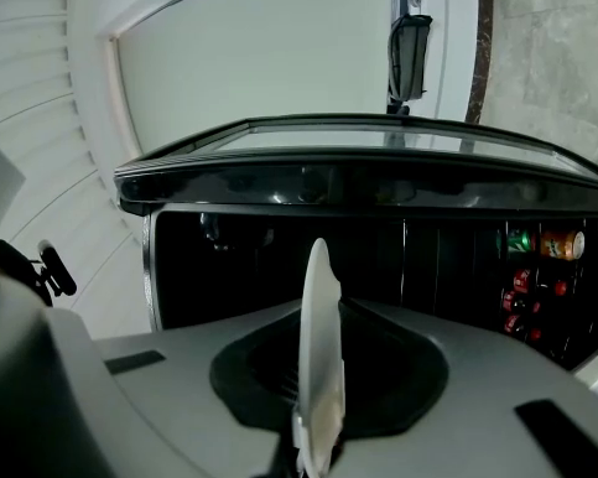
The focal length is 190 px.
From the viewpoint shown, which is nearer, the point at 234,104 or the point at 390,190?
the point at 390,190

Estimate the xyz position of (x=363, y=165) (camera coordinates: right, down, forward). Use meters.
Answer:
(0.046, -0.053, 0.122)

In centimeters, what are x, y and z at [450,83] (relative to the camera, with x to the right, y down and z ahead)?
(69.4, -71.8, 51.4)

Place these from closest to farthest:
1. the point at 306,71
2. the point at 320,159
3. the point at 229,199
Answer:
the point at 320,159 < the point at 229,199 < the point at 306,71

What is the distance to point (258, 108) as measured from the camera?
3.271 ft

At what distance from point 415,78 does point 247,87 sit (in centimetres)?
94.9

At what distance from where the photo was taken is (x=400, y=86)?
1.986 feet

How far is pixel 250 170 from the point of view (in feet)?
0.471

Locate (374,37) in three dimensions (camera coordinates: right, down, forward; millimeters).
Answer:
(350, -1030, 579)

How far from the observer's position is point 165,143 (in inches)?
50.75

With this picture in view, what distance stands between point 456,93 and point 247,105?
1.200m

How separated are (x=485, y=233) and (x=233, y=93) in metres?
1.423

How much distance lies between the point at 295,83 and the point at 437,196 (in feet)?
3.691

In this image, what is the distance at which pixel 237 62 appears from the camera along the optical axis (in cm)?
81.6

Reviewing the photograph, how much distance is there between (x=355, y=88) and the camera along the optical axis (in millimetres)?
800

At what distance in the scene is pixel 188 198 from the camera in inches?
7.53

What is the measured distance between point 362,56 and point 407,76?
320 millimetres

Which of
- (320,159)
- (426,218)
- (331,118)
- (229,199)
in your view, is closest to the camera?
(320,159)

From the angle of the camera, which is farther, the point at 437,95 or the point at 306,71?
the point at 306,71

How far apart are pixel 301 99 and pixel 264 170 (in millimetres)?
1077

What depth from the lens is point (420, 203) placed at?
0.139m

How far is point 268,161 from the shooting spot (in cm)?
13.5

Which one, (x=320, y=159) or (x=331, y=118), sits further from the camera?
(x=331, y=118)
